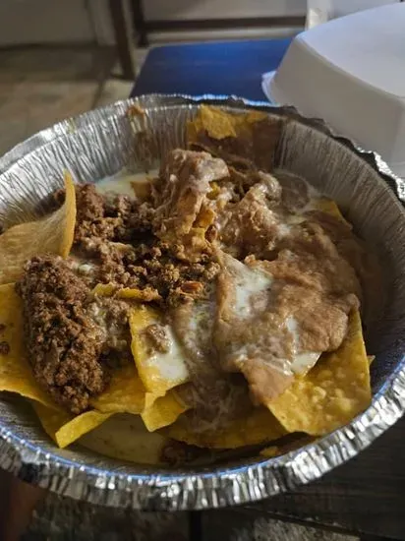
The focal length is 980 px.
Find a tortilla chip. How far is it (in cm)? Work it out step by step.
Location: (328, 389)
Edge pixels: (291, 431), (365, 347)
Apparent size = sqrt((365 - 291)^2 + (431 - 347)^2) = 112 px
Real size ≈ 5.0 cm
Distance from the camera = focal length * real size / apparent size = 980 * 5.0 / 112 = 43.8 cm
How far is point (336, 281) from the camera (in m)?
0.49
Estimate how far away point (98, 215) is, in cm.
53.5
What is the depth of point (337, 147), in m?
0.56
